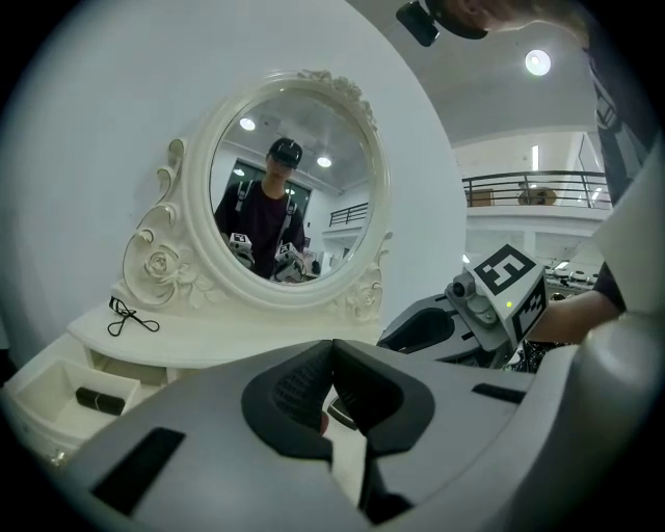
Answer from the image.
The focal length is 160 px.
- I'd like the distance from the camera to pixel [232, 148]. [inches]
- Approximately 10.4in.
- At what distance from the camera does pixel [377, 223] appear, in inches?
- Approximately 19.7in.
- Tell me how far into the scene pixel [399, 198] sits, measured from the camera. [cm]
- Approximately 55.5cm.
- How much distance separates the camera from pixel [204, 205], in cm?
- Approximately 22.6cm.
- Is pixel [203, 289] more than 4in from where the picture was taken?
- Yes.
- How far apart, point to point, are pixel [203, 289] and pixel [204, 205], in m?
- Approximately 0.157m.
